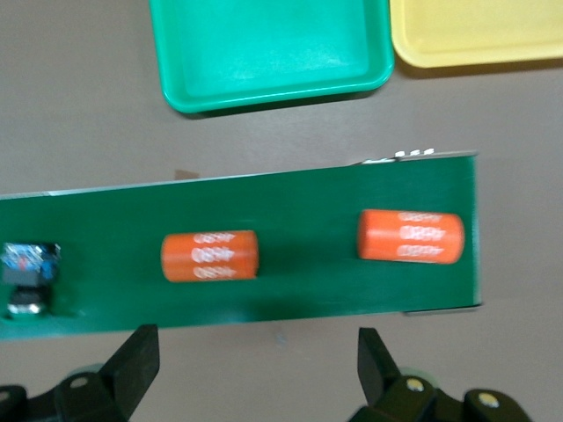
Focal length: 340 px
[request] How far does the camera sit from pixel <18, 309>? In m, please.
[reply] 0.333 m
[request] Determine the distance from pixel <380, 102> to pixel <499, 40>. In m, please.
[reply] 0.147 m
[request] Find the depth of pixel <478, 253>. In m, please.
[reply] 0.399 m
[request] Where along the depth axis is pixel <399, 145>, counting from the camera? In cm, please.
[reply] 39.2 cm
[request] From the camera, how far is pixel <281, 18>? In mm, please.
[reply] 382 mm
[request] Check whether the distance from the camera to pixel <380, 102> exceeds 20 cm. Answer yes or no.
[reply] yes
